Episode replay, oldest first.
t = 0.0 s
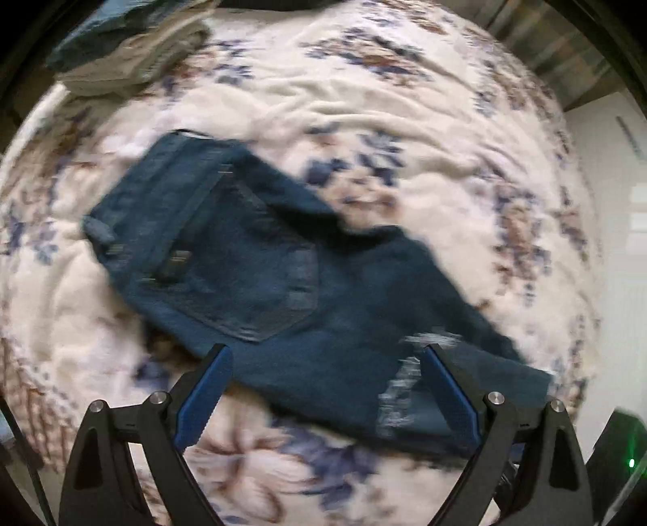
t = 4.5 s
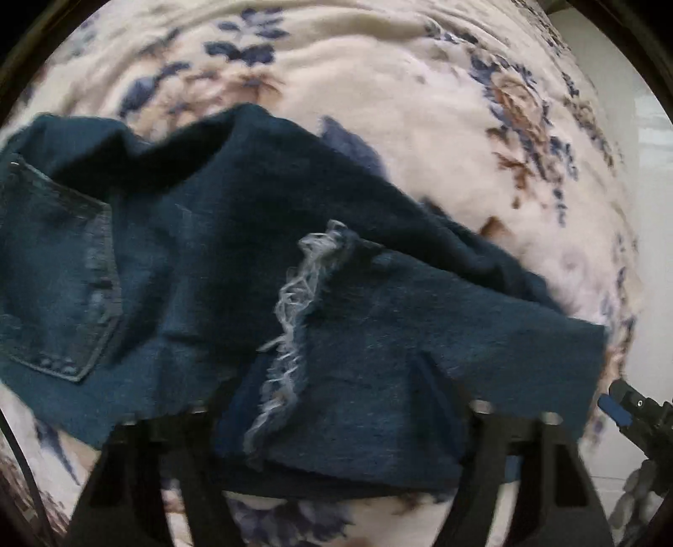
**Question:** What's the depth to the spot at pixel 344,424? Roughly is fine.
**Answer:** about 9 centimetres

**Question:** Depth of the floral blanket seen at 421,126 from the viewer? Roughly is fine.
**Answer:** about 13 centimetres

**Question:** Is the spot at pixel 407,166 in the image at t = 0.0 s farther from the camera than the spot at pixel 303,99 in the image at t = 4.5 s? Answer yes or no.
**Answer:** yes

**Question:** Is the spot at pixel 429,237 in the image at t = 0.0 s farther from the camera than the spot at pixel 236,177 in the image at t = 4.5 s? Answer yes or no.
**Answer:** yes

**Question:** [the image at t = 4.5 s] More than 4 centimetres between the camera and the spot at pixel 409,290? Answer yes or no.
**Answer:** yes

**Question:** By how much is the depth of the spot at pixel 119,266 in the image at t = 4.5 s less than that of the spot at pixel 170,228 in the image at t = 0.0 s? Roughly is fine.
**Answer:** 8 centimetres

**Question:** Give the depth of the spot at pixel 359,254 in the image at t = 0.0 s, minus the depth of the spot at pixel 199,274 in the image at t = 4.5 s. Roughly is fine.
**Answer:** 12 centimetres

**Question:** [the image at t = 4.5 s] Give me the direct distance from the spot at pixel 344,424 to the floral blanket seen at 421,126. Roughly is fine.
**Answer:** about 16 centimetres

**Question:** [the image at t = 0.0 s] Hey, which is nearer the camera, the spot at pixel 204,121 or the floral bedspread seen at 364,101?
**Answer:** the spot at pixel 204,121

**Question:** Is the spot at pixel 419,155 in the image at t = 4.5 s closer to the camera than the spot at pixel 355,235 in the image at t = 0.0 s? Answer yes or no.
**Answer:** yes

